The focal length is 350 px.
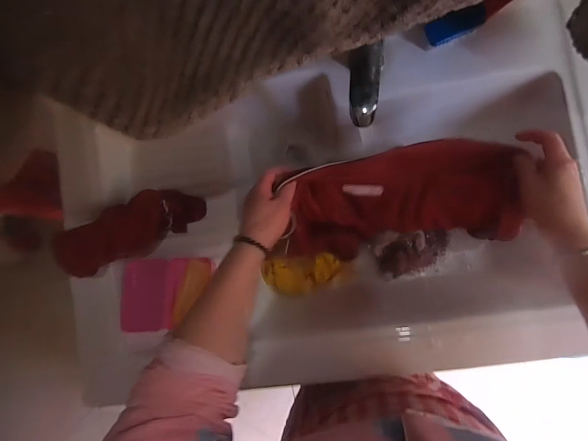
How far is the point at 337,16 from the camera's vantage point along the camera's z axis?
0.766 ft

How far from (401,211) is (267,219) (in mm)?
233

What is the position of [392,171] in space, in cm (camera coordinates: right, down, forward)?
(14.4, -7.0, 50.4)

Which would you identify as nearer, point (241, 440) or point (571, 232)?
point (571, 232)

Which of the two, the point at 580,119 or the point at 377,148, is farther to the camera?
the point at 377,148

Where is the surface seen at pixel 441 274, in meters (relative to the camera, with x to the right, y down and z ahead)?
(0.252, 0.093, 0.591)

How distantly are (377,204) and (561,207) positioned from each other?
9.39 inches

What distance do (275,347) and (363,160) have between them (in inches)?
13.58

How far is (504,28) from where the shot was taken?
0.47 meters

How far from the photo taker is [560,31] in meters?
0.45

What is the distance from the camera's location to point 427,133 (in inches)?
23.59

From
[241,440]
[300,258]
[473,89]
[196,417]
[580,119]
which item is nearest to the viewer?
[196,417]

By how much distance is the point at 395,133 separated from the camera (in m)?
0.61

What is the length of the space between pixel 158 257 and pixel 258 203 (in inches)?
9.27

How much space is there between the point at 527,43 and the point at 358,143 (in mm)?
276

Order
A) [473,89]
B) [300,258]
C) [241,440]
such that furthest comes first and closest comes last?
1. [241,440]
2. [300,258]
3. [473,89]

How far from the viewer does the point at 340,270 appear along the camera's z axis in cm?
62.5

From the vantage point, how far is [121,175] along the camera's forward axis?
616 mm

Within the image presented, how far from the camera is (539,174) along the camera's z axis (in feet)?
1.29

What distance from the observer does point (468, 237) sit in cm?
57.6

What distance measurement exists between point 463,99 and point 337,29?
380 millimetres

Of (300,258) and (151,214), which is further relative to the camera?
(300,258)

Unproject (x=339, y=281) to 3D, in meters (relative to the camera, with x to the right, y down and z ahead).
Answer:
(0.082, 0.110, 0.626)
